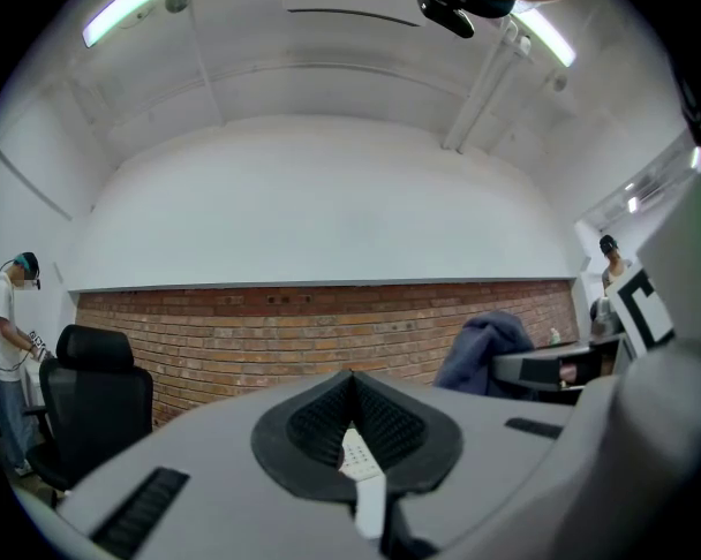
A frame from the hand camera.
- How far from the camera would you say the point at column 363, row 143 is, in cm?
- Around 118.9 centimeters
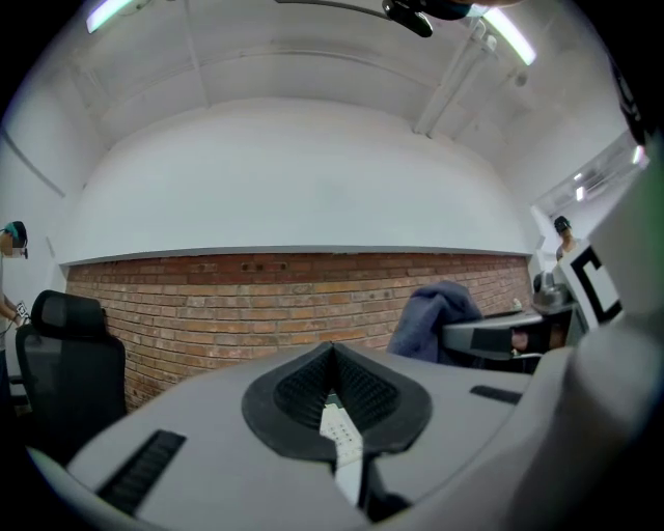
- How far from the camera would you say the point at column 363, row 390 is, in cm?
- Around 7.1 centimeters
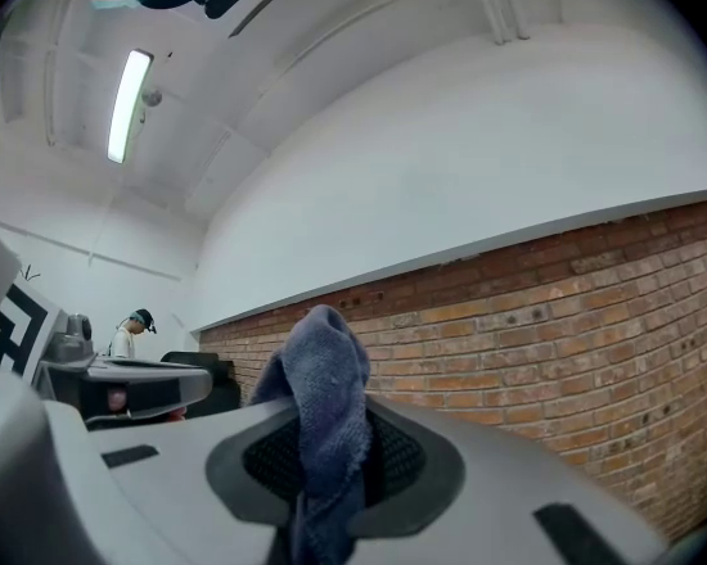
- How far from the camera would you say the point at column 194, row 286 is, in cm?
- Around 218.1 centimeters
